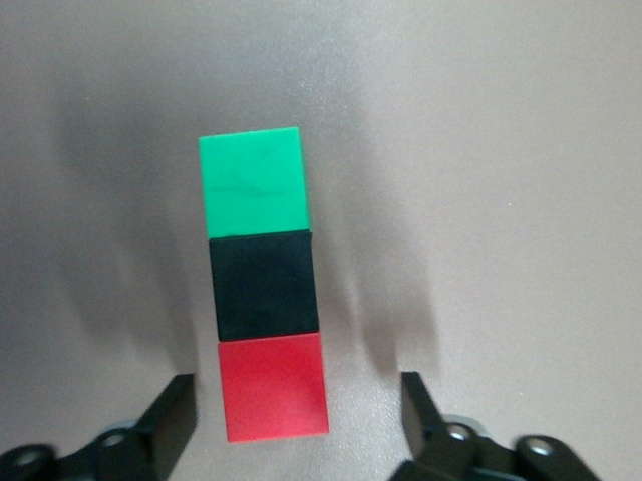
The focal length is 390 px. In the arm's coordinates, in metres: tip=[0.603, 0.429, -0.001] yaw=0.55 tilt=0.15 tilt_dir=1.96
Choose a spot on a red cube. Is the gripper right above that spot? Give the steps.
Red cube: at (274, 386)
Where the gripper would land: (297, 383)
Offset right in the image ~ -0.006 m
Offset up in the image ~ 0.011 m
Image right, in the arm's axes = (cos(yaw), sin(yaw)) = (cos(0.55), sin(0.55)) = (0.853, 0.523)
Image up, in the arm's axes = (-sin(yaw), cos(yaw)) = (-0.523, 0.853)
Move = offset right * image right + offset up * image up = -0.006 * (0.853, 0.523) + 0.011 * (-0.523, 0.853) = (-0.011, 0.006) m
New position = tip + move = (0.603, 0.429) + (-0.011, 0.006) = (0.592, 0.435) m
Length of the move = sqrt((-0.011)**2 + 0.006**2) = 0.013 m
Lined up (within 0.02 m)? 0.013 < 0.02, so yes
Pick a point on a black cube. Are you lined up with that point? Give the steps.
Black cube: at (264, 283)
Where the gripper would land: (297, 383)
Offset right in the image ~ -0.010 m
Offset up in the image ~ 0.045 m
Image right, in the arm's axes = (cos(yaw), sin(yaw)) = (cos(0.55), sin(0.55)) = (0.853, 0.523)
Image up, in the arm's axes = (-sin(yaw), cos(yaw)) = (-0.523, 0.853)
Move = offset right * image right + offset up * image up = -0.010 * (0.853, 0.523) + 0.045 * (-0.523, 0.853) = (-0.032, 0.033) m
New position = tip + move = (0.603, 0.429) + (-0.032, 0.033) = (0.571, 0.462) m
Length of the move = sqrt((-0.032)**2 + 0.033**2) = 0.046 m
Lined up (within 0.02 m)? 0.046 >= 0.02, so no
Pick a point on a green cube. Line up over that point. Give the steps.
Green cube: at (251, 179)
Where the gripper would land: (297, 383)
Offset right in the image ~ -0.014 m
Offset up in the image ~ 0.080 m
Image right, in the arm's axes = (cos(yaw), sin(yaw)) = (cos(0.55), sin(0.55)) = (0.853, 0.523)
Image up, in the arm's axes = (-sin(yaw), cos(yaw)) = (-0.523, 0.853)
Move = offset right * image right + offset up * image up = -0.014 * (0.853, 0.523) + 0.080 * (-0.523, 0.853) = (-0.054, 0.061) m
New position = tip + move = (0.603, 0.429) + (-0.054, 0.061) = (0.549, 0.490) m
Length of the move = sqrt((-0.054)**2 + 0.061**2) = 0.081 m
Already lined up (within 0.02 m)? 0.081 >= 0.02, so no
